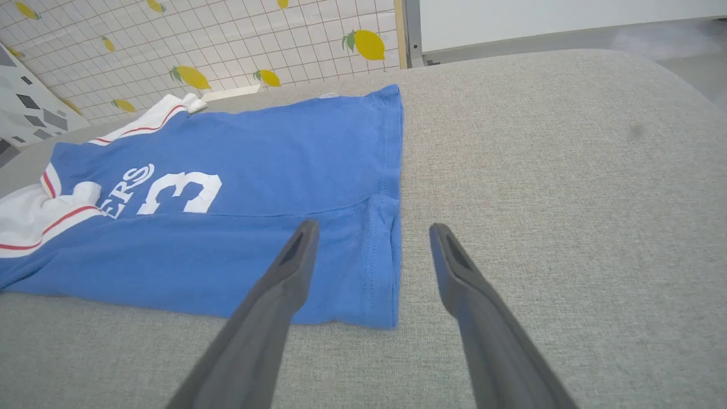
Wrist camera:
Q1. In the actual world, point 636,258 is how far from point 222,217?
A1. Around 30.8cm.

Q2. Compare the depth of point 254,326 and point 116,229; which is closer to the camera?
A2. Point 254,326.

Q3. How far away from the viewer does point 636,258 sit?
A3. Around 17.4cm.

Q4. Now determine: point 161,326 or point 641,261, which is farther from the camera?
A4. Point 161,326.

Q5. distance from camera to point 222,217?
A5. Around 24.5cm.

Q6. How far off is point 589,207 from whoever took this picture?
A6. Around 19.8cm.

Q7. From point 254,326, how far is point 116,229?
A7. Around 27.8cm.

